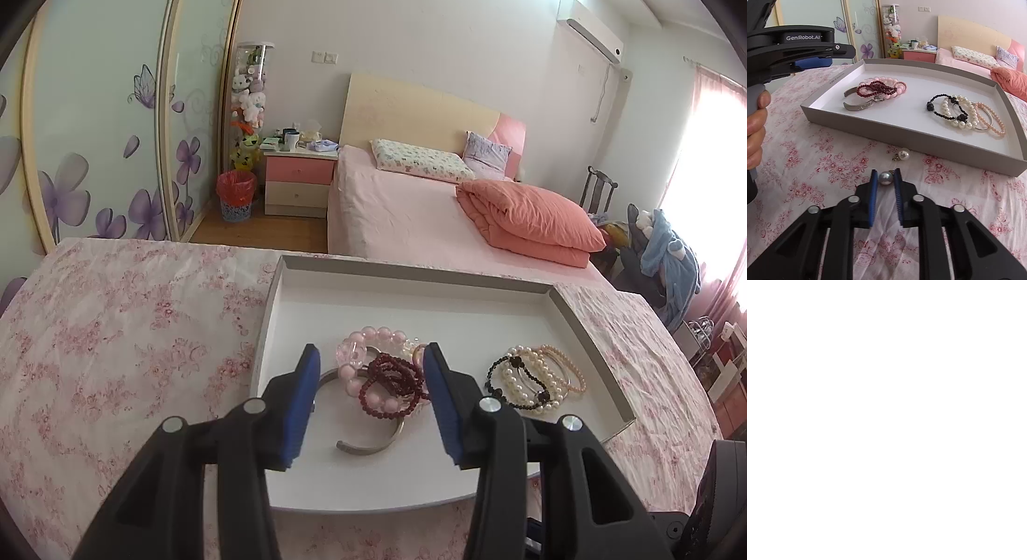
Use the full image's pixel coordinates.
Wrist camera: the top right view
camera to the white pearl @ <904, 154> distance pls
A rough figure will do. 13 centimetres.
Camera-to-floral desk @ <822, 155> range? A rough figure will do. 15 centimetres.
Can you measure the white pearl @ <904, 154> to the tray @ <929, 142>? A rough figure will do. 3 centimetres.
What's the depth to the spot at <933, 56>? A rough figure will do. 142 centimetres.
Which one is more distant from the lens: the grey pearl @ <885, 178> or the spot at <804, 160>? The spot at <804, 160>.
